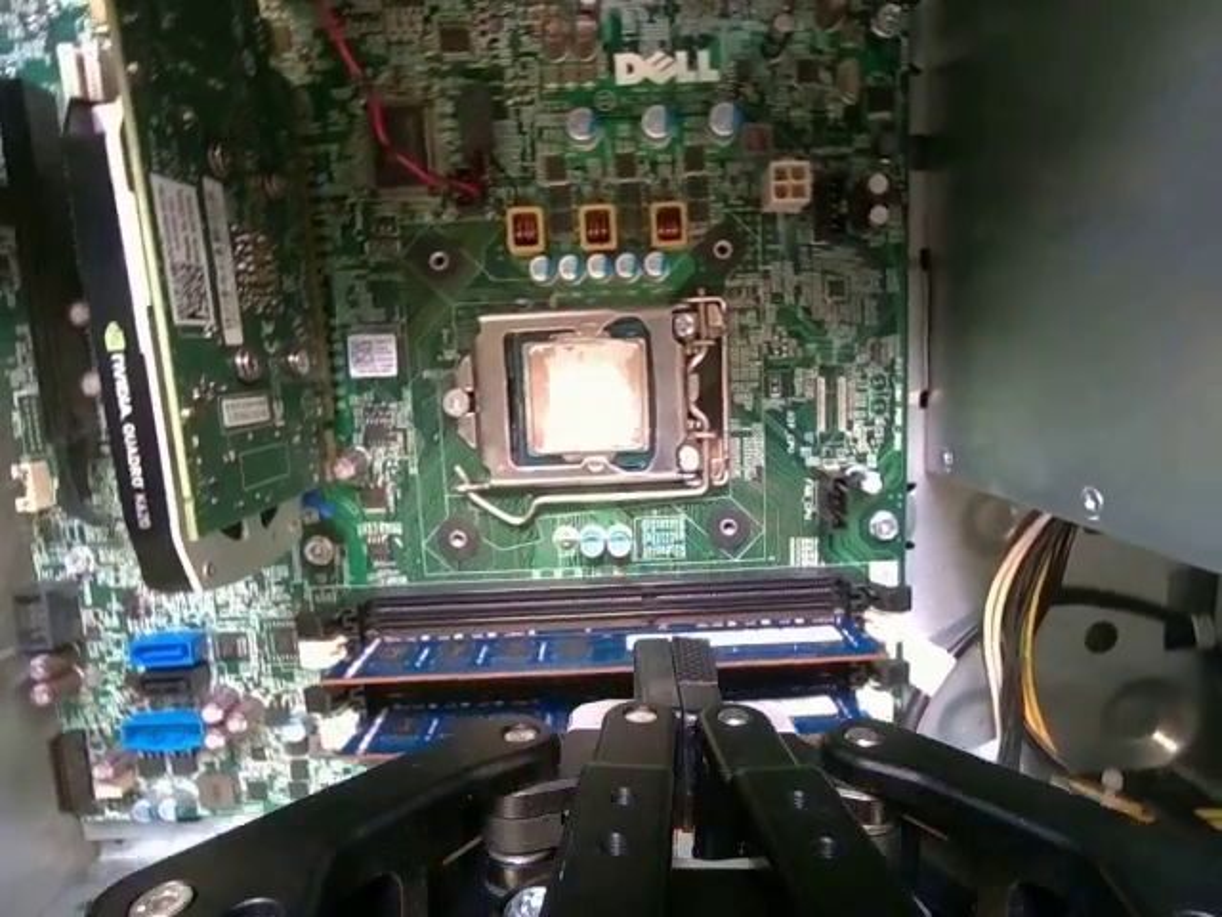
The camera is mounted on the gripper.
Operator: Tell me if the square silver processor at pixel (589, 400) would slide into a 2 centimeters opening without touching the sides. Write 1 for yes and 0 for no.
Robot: 0
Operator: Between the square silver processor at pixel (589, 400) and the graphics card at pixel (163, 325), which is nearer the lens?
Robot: the graphics card
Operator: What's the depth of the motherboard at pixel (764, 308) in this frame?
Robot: 20.2 centimeters
